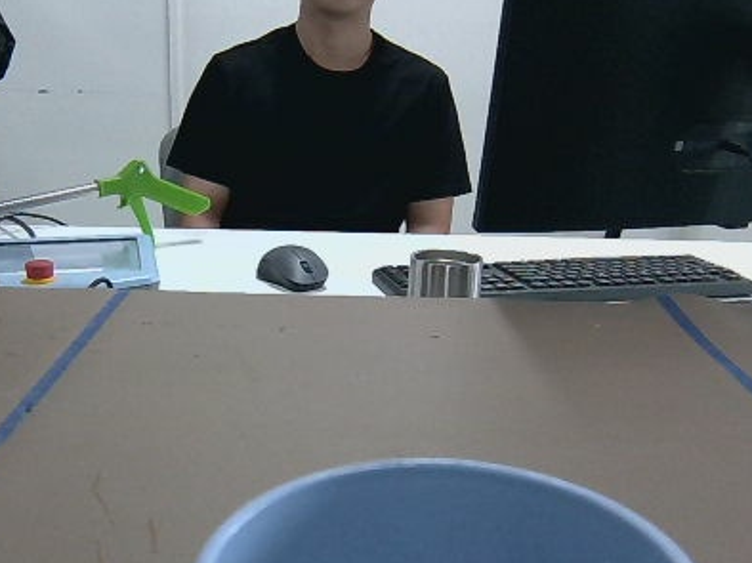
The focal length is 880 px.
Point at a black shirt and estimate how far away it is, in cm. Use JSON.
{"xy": [315, 149], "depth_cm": 152.3}
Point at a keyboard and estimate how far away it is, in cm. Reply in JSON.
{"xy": [680, 273], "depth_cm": 106.9}
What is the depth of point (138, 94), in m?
2.460
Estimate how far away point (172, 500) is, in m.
0.369
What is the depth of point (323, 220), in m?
1.555
